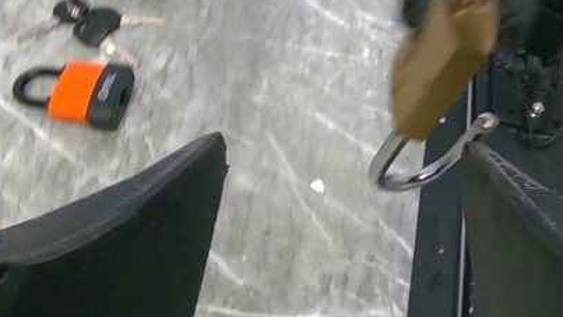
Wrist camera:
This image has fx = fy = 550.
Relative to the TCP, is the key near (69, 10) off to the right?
No.

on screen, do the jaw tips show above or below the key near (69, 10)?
Below.

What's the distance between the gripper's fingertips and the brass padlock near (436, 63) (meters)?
0.048 m.

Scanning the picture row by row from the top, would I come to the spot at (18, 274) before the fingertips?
No.

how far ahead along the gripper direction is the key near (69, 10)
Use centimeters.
21.8 cm.

